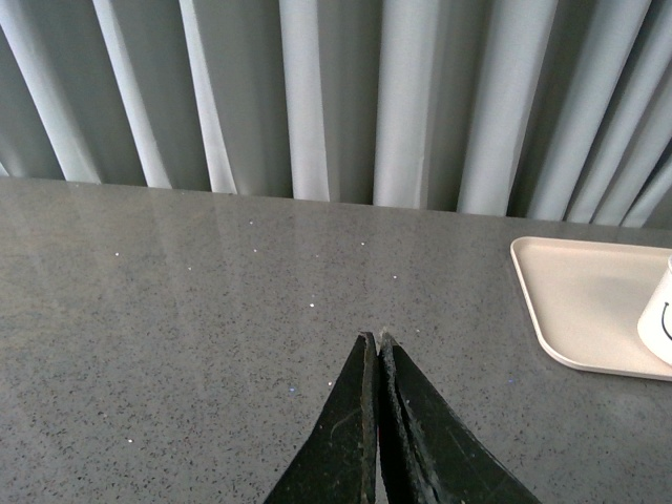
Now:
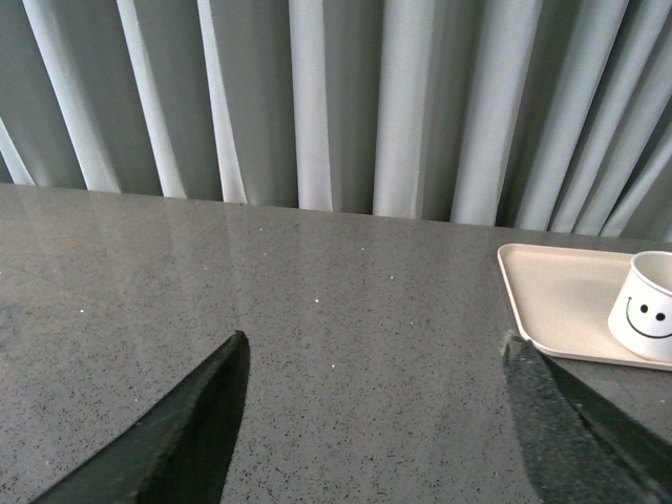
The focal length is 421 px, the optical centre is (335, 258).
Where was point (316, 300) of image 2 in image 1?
[311, 305]
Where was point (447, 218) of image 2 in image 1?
[454, 207]
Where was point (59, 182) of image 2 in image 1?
[34, 171]
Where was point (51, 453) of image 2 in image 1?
[1, 498]
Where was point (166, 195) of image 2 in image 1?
[149, 185]
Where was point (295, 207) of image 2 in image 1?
[289, 196]
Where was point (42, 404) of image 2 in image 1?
out of view
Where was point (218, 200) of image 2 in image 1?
[206, 189]
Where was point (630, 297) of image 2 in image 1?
[667, 302]
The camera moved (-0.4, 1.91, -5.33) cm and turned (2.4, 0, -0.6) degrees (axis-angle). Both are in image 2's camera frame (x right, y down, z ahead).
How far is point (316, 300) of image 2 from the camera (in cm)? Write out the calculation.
Same point in image 1: (311, 305)
Lens distortion: small
Corrected for the turn = (311, 305) rotated by (-2.4, 0, 0.6) degrees = (310, 323)
Parallax in y = 323 - 300 = 23 px
Pixels from centre = 323 - 258 = 65 px
Depth = (focal length * move down - pixels from centre * move ahead) / parallax = (421 * 1.91 - 65 * (-5.33)) / 23 = (804.11 - (-346.45)) / 23 = 1150.56 / 23 = 50.0 cm
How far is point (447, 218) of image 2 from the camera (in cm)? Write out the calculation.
Same point in image 1: (454, 207)
Lens distortion: small
Corrected for the turn = (454, 207) rotated by (-2.4, 0, 0.6) degrees = (454, 226)
Parallax in y = 226 - 218 = 8 px, too small to triangulate
Depth by eye ≈ 73.7 cm
